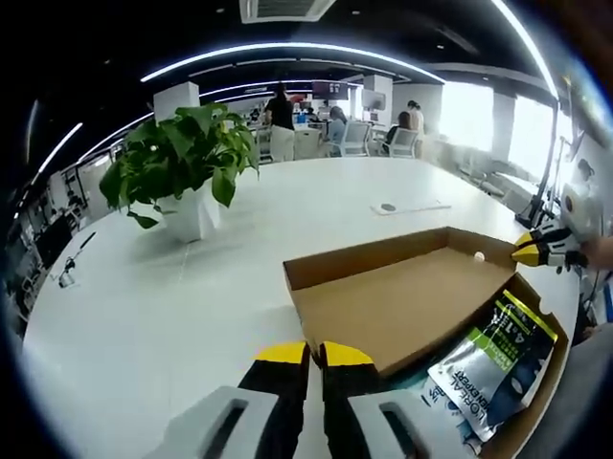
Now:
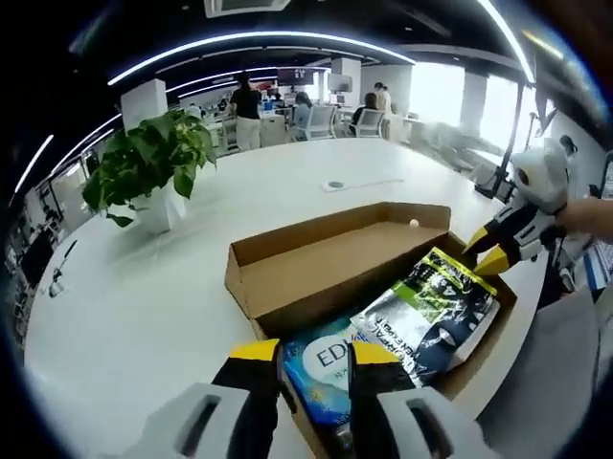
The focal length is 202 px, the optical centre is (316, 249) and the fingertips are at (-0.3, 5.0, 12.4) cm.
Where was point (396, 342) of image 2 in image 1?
[472, 395]
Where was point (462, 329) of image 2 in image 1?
[528, 376]
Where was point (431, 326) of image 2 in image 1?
[505, 376]
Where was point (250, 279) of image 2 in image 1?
[309, 307]
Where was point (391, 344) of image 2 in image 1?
[467, 397]
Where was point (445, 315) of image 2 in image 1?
[517, 363]
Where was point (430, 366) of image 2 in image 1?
[499, 417]
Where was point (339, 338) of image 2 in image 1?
[416, 393]
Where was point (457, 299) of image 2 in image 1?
[526, 347]
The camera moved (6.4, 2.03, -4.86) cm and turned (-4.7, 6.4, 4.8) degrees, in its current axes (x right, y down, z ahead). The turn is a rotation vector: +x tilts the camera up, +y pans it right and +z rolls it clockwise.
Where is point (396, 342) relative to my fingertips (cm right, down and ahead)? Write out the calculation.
Match in image 1: (472, 395)
Lens distortion: too large to triangulate
Depth ≈ 18.6 cm
Right of the camera ≈ 8.5 cm
Down from the camera ≈ 9.9 cm
From the fingertips = (right, down, depth) − fingertips = (8.5, 9.9, 18.6) − (-0.3, 5.0, 12.4) = (8.8, 4.9, 6.2) cm
Would the fingertips close on that exact spot? no
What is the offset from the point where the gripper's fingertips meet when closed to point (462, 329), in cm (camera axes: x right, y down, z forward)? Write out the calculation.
Match in image 1: (528, 376)
Lens distortion: too large to triangulate
Depth ≈ 16.6 cm
Right of the camera ≈ 16.0 cm
Down from the camera ≈ 8.8 cm
From the fingertips = (right, down, depth) − fingertips = (16.0, 8.8, 16.6) − (-0.3, 5.0, 12.4) = (16.3, 3.8, 4.2) cm
Would the fingertips close on that exact spot? no
